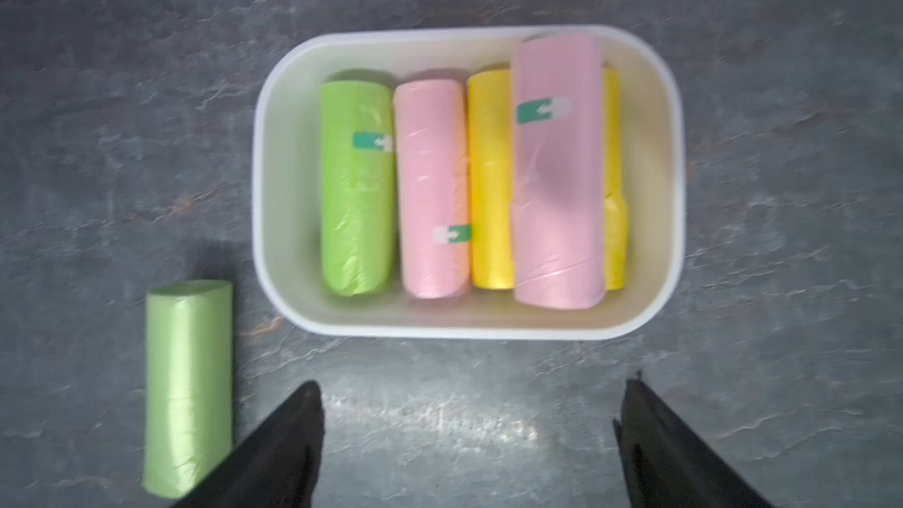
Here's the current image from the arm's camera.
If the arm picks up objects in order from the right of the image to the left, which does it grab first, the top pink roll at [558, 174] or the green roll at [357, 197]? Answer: the top pink roll
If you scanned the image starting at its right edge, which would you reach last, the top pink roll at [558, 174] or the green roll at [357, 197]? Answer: the green roll
